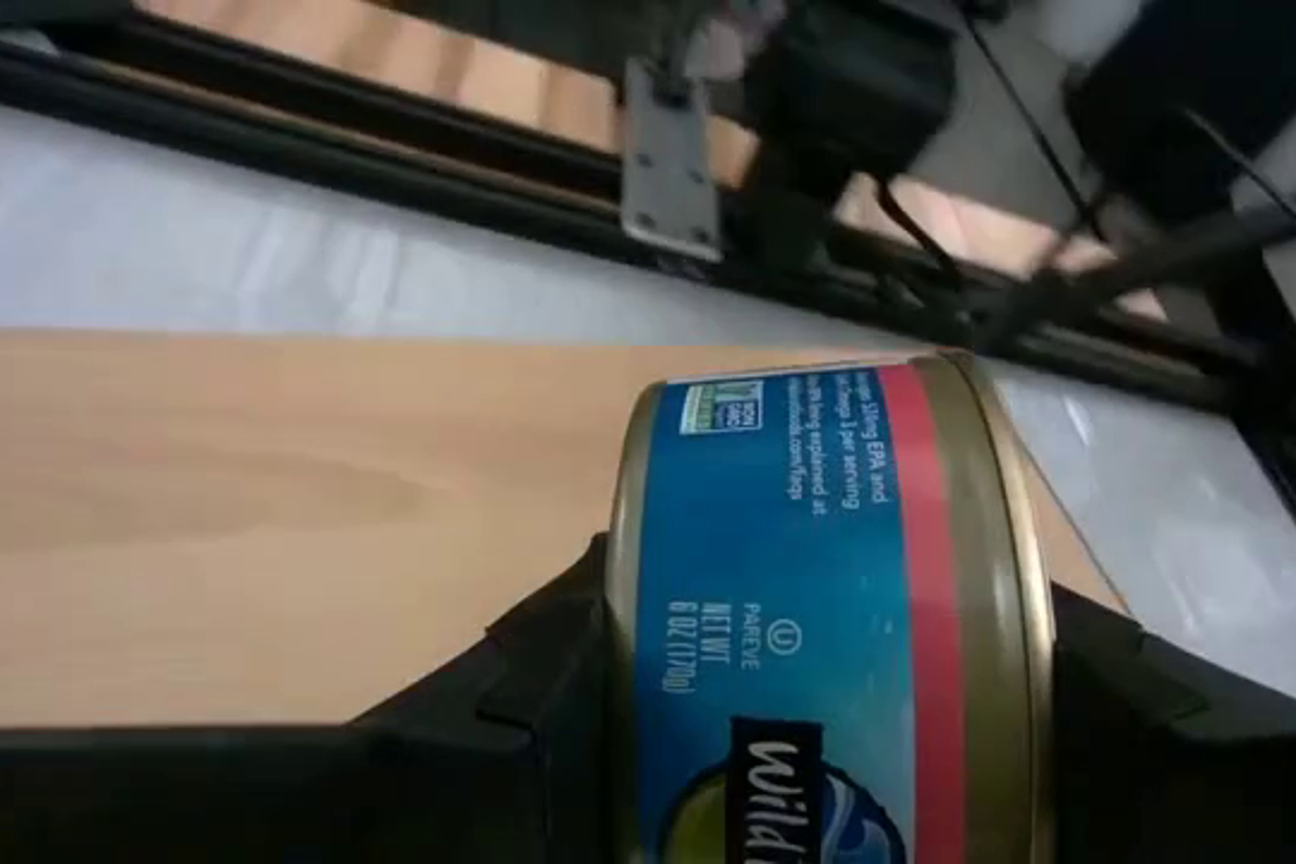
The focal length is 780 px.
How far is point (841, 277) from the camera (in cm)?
43.9
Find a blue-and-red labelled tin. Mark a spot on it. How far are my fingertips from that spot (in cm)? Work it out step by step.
Where the fingertips would meet: at (784, 574), depth: about 11.0 cm
Blue-and-red labelled tin: at (829, 598), depth: about 7.9 cm
Ahead = object depth - fingertip depth = 7.9 - 11.0 = -3.1 cm
Right of the fingertips: about 0.2 cm
Down from the fingertips: about -0.3 cm
Total distance = sqrt(ahead^2 + right^2 + down^2) = sqrt((-3.1)^2 + 0.2^2 + (-0.3)^2) = 3.1 cm
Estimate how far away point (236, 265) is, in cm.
31.0
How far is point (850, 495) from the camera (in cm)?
8.4
